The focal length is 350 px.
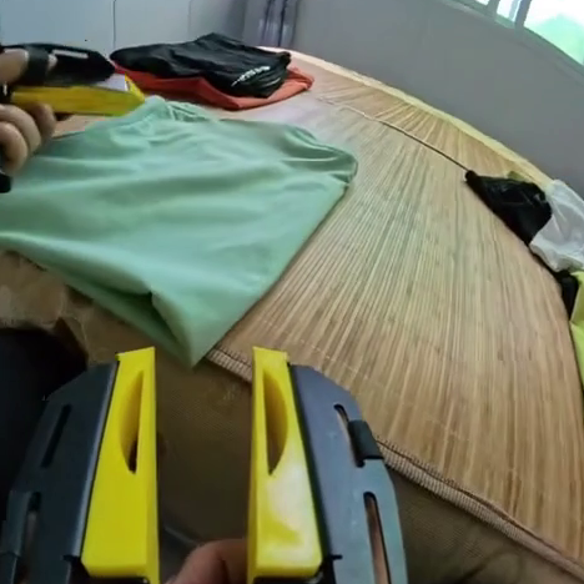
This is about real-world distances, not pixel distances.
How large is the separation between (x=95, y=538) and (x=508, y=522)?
10.51 inches

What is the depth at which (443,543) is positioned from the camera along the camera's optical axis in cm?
19.1

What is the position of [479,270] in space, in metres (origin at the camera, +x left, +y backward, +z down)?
(-0.243, -0.434, -0.037)

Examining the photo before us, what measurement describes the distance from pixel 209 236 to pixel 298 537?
0.263m

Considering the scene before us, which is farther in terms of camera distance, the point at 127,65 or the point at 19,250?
the point at 127,65

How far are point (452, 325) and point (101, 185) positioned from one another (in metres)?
0.356

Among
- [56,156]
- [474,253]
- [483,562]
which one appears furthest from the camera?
[474,253]

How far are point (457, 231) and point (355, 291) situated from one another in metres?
0.279

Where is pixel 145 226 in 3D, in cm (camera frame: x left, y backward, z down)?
(12.2, -28.3, -6.0)

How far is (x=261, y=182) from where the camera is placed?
380 millimetres

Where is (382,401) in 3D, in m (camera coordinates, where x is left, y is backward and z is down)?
(-0.065, -0.233, 0.072)

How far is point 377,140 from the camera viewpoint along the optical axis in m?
0.700

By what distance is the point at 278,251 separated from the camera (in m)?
0.308

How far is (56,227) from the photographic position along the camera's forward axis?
0.842 feet

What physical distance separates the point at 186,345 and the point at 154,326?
0.099 ft

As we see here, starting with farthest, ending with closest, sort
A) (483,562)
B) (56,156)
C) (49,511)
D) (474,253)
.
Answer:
(474,253) → (56,156) → (483,562) → (49,511)

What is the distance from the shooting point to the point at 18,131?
8.25 inches

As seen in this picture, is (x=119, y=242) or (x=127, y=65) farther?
(x=127, y=65)

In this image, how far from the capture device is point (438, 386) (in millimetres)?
263

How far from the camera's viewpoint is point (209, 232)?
0.296 m

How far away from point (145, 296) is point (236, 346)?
72mm

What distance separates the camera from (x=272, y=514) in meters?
0.062
